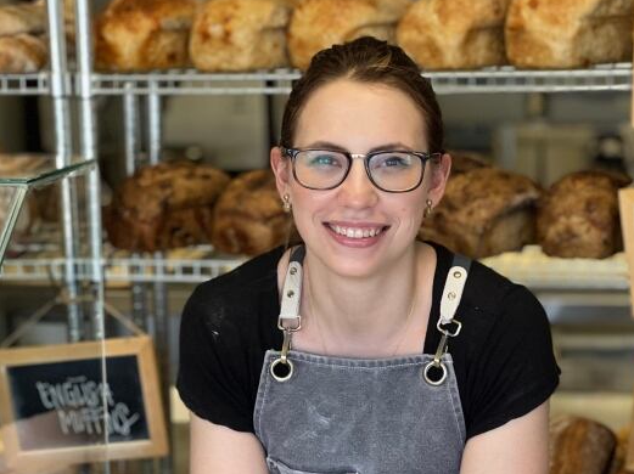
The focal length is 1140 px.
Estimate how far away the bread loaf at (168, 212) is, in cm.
239.8
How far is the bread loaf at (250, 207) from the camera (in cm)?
234.4
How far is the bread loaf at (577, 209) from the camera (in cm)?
228.5
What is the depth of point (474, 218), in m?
2.312
